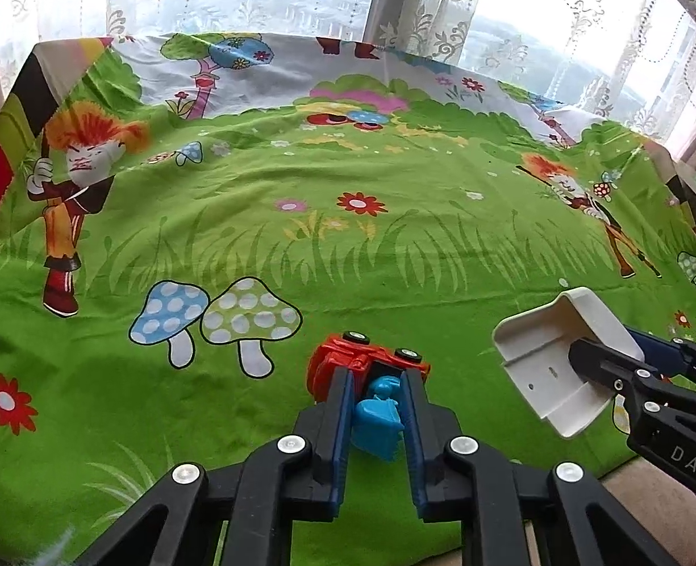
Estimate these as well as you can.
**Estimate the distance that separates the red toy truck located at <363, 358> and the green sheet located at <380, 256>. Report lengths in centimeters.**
12.3 centimeters

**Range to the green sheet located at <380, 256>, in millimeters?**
247 millimeters

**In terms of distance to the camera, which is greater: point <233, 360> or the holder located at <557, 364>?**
Point <233, 360>

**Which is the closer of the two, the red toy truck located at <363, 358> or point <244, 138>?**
The red toy truck located at <363, 358>

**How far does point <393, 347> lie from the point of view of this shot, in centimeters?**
19.8 centimeters

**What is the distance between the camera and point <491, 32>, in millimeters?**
481 millimeters

